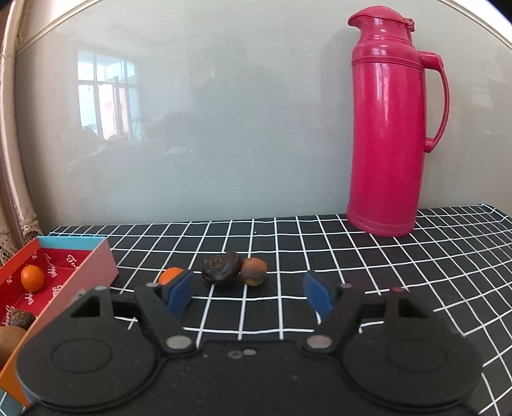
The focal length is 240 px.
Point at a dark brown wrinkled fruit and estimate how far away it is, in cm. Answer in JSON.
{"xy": [221, 270], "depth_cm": 25.9}
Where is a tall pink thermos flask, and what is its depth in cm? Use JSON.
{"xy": [392, 142], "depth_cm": 29.2}
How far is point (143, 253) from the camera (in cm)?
33.9
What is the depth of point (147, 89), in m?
0.370
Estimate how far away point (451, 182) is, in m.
0.406
